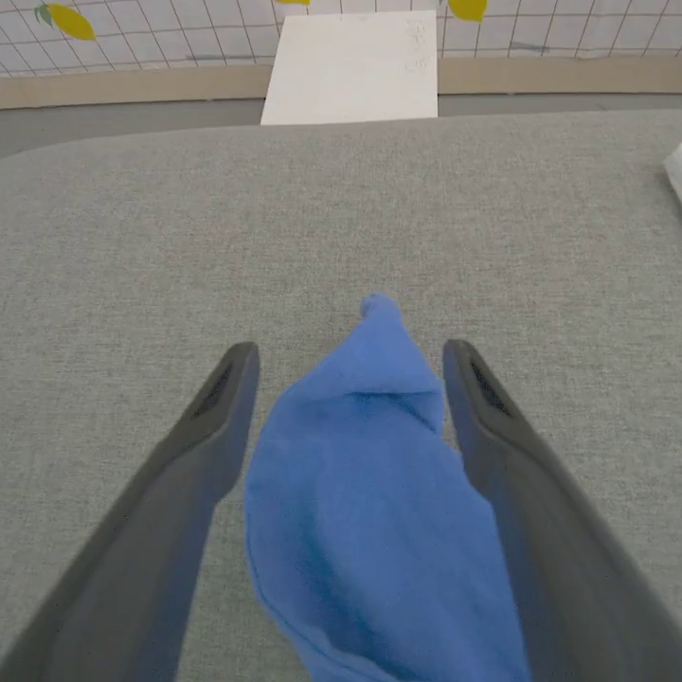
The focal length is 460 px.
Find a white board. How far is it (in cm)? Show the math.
Location: (349, 66)
Edge pixels: (272, 71), (436, 64)
Size in pixels = sqrt((436 - 272)**2 + (71 - 64)**2) = 164 px
True size ~ 23.0 cm
Distance = focal length * true size / size in pixels = 460 * 23.0 / 164 = 64.5 cm
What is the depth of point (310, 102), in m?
0.617
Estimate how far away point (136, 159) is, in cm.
30.6
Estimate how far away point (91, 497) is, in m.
0.195
